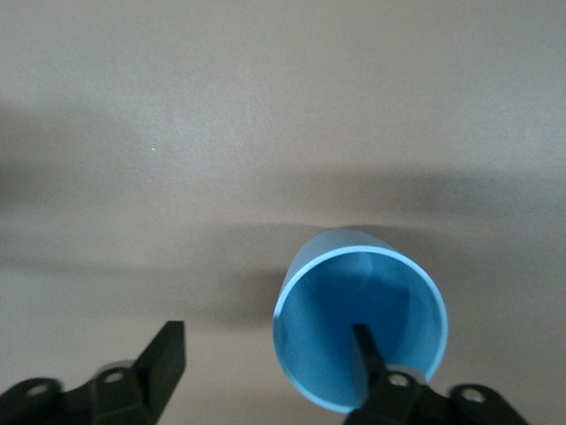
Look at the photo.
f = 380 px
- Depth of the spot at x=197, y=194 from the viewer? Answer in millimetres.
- 265 millimetres
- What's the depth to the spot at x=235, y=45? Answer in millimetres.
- 250 millimetres
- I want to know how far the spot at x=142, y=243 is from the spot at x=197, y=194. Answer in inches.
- 2.2 inches
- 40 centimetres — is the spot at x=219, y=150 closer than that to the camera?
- Yep
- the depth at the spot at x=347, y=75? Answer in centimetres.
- 25.0 centimetres
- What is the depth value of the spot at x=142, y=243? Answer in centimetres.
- 27.2 centimetres
